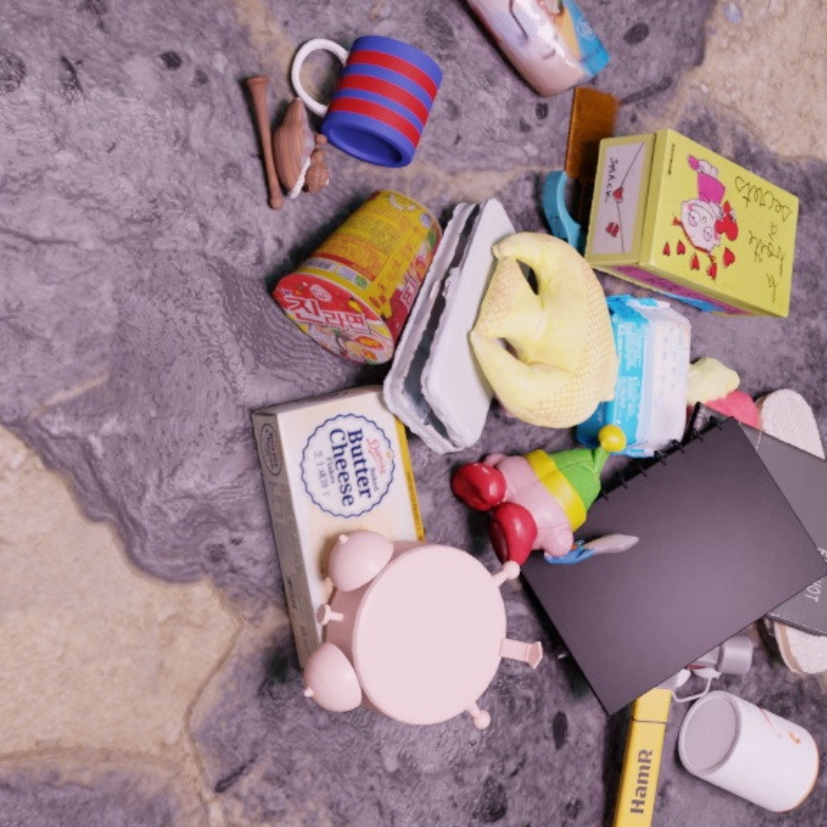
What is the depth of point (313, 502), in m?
0.986
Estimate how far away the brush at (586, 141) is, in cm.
117.8
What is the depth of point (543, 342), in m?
1.034
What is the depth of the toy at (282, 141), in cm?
100.7
